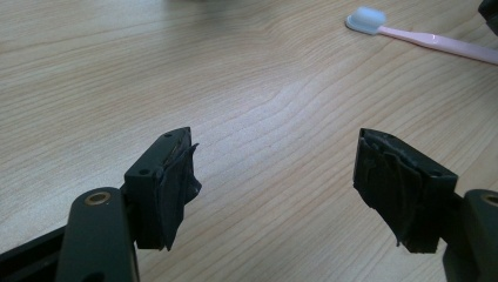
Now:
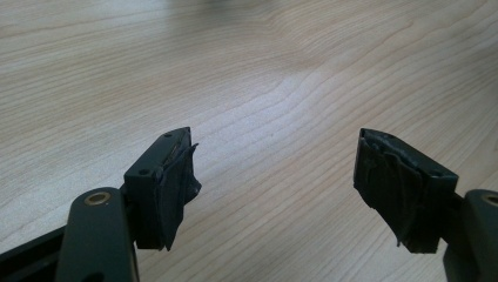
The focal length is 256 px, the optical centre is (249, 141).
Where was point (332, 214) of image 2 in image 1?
[332, 226]
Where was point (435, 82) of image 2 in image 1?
[435, 89]
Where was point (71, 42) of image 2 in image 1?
[67, 57]
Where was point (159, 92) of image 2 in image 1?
[156, 105]
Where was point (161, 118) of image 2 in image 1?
[158, 131]
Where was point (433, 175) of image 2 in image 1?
on the gripper
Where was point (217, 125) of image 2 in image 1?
[215, 137]
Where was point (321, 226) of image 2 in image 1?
[320, 238]
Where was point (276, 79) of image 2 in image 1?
[274, 89]
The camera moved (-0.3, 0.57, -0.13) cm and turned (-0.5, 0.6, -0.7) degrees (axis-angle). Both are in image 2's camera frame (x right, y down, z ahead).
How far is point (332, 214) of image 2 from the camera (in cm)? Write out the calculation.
In image 1: (332, 226)
Lens distortion: small
Corrected for the turn = (332, 226) rotated by (0.5, -0.6, 0.7) degrees = (328, 224)
Shift in y = 224 - 214 = 10 px
Pixels from centre = 224 - 141 = 83 px
Depth = (focal length * move down - pixels from centre * move ahead) / shift = (256 * 0.57 - 83 * (-0.13)) / 10 = (145.92 - (-10.79)) / 10 = 156.71 / 10 = 15.7 cm
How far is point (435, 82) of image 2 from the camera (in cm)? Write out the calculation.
In image 1: (435, 89)
Lens distortion: small
Corrected for the turn = (435, 89) rotated by (0.5, -0.6, 0.7) degrees = (432, 89)
Shift in y = 89 - 82 = 7 px, too small to triangulate
Estimated depth ~ 21.5 cm
